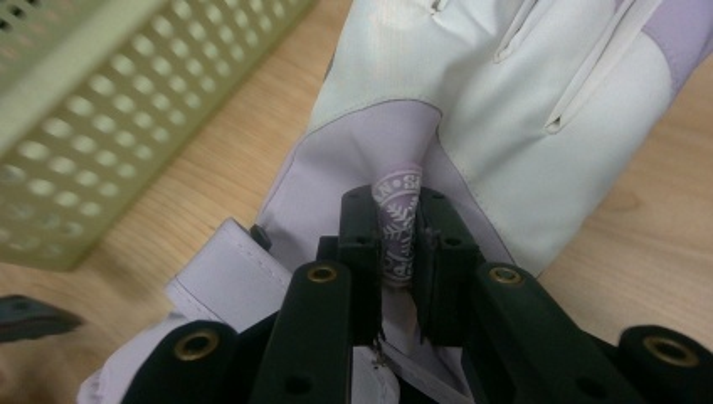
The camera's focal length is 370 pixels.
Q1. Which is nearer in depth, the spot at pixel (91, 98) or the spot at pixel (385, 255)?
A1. the spot at pixel (385, 255)

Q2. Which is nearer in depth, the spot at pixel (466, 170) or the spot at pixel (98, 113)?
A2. the spot at pixel (466, 170)

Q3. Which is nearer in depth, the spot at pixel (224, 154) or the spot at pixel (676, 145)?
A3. the spot at pixel (676, 145)

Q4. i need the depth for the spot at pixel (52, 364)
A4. 20.3cm

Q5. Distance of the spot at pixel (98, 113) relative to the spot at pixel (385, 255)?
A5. 18.2cm

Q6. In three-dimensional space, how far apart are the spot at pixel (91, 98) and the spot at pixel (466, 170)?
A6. 18.7cm

